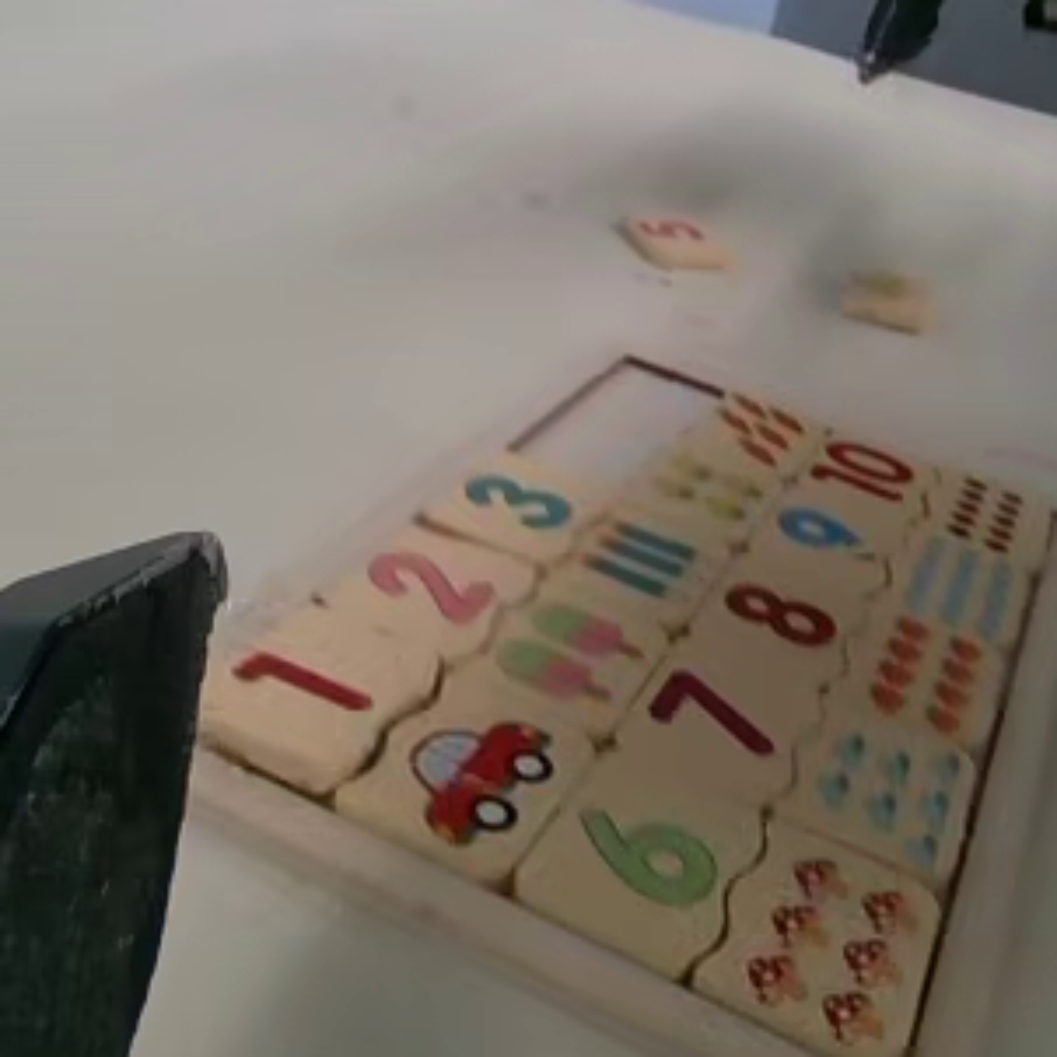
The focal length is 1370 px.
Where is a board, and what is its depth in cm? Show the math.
Position in the image: (666, 708)
Edges: (318, 565), (1025, 853)
Span in pixels = sqrt((1025 - 318)^2 + (853 - 565)^2) = 763 px
True span ≈ 12.6 cm
Distance from the camera = focal length * true span / span in pixels = 1370 * 12.6 / 763 = 22.6 cm
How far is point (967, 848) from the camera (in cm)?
21.3
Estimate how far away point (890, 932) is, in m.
0.191
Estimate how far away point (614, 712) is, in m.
0.222
